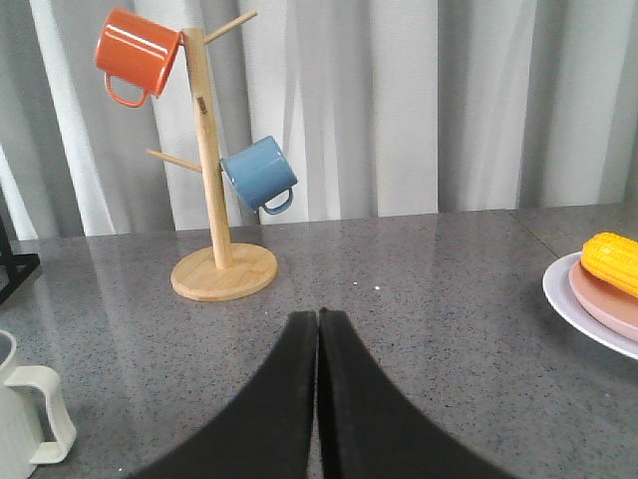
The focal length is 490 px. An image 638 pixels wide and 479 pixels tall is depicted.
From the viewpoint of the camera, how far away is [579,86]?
0.709 meters

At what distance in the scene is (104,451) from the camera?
38.0 cm

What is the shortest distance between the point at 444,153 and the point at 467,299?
0.963ft

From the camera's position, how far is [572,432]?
376mm

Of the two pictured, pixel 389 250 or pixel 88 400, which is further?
pixel 389 250

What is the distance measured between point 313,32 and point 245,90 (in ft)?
0.436

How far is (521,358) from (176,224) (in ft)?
1.738

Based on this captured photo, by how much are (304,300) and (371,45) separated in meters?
0.370

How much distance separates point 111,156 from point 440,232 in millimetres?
494

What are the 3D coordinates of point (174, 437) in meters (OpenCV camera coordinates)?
(-0.111, 0.165, 0.389)

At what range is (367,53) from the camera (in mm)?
692

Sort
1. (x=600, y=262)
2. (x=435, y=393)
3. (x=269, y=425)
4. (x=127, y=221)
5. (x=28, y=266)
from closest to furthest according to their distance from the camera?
(x=269, y=425), (x=435, y=393), (x=600, y=262), (x=28, y=266), (x=127, y=221)

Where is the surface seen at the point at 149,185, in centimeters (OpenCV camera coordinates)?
(-26.1, -6.7, 77.0)

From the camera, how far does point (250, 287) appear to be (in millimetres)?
575

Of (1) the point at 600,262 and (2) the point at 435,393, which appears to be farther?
(1) the point at 600,262

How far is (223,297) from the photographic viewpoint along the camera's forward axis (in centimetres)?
56.6

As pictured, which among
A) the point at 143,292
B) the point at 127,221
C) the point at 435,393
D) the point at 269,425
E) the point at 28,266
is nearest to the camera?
the point at 269,425

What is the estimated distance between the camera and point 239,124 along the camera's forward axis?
0.746 m

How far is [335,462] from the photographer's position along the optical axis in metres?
0.067

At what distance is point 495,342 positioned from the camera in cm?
47.6

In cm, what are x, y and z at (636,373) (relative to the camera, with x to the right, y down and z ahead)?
(27.9, 12.7, 43.0)

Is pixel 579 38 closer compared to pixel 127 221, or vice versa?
pixel 579 38

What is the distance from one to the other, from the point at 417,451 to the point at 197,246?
26.27 inches
